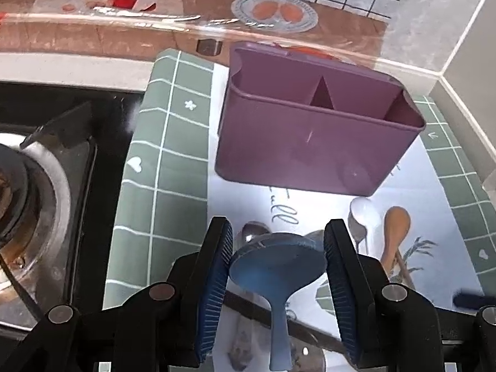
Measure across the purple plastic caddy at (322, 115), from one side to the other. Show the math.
Physical span ≈ 13.3 cm
Edges: (312, 190), (331, 61)
Span in pixels = sqrt((331 - 312)^2 + (190 - 61)^2) = 130 px
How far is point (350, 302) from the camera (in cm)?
7.8
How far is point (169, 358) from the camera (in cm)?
6.4
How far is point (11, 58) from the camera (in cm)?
36.2
